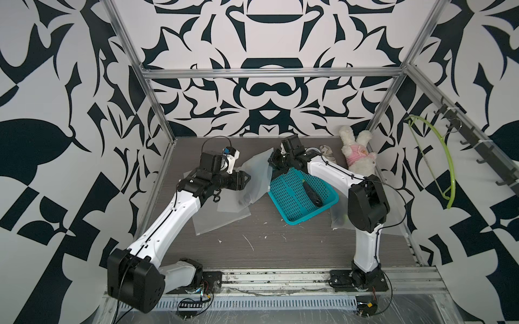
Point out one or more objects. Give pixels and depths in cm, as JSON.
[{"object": "green plastic hanger", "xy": [450, 194], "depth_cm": 67.9}, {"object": "dark eggplant five", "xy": [315, 198], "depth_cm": 93.1}, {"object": "aluminium frame rail front", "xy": [426, 283], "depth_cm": 76.4}]
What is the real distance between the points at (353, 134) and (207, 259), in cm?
93.4
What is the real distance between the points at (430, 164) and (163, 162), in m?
1.27
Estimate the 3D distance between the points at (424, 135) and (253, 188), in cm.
73.8
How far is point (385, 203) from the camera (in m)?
0.55
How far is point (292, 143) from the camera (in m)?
0.73
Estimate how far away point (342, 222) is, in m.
0.88
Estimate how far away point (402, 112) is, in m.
0.95
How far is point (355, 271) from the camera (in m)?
0.68
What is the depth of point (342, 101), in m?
1.09
